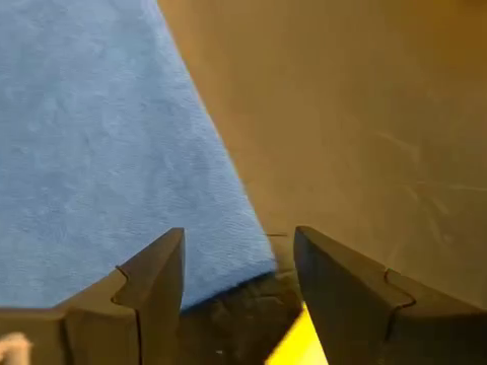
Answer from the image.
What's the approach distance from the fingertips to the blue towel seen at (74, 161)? Roughly 58 mm
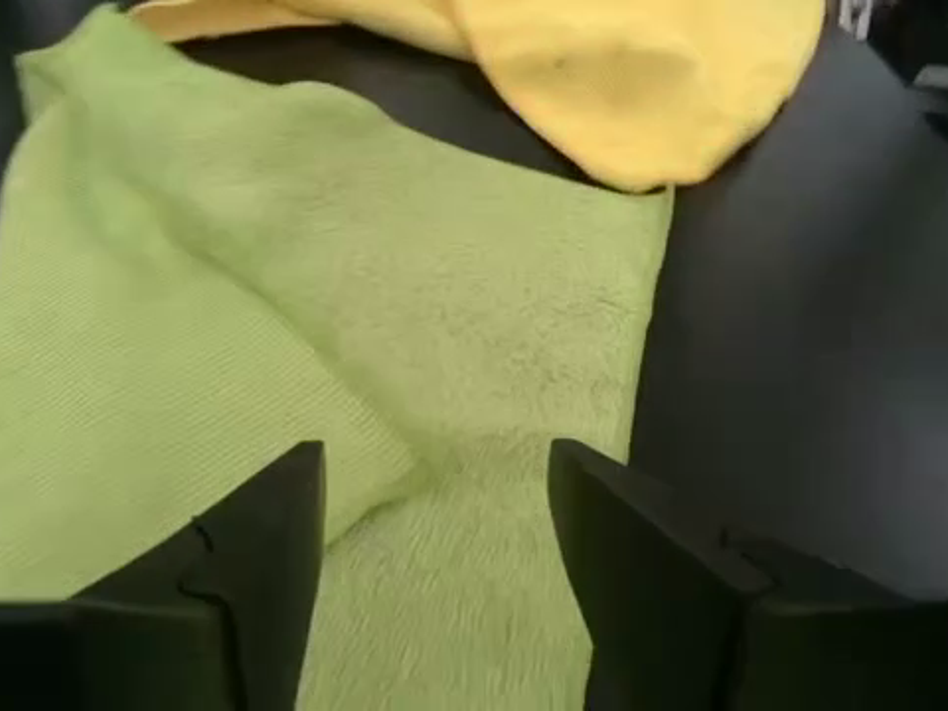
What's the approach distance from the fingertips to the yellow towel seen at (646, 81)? Roughly 235 mm
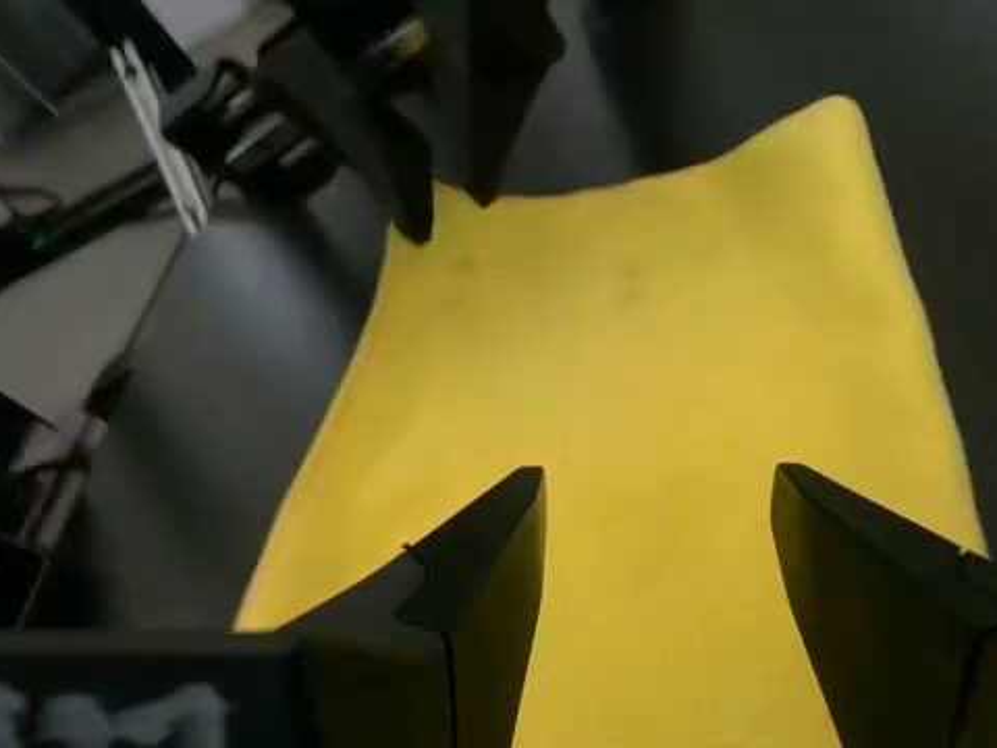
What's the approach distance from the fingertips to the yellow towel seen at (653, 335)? Roughly 123 mm
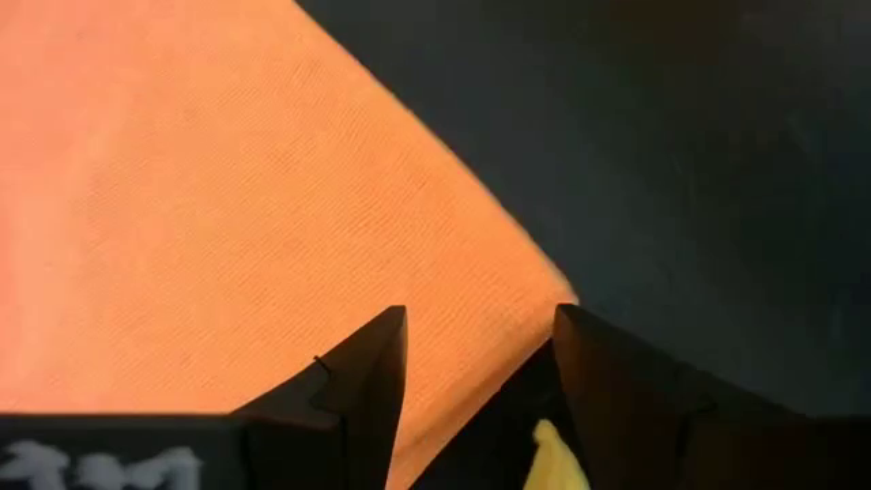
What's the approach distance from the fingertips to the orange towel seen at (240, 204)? Roughly 66 mm
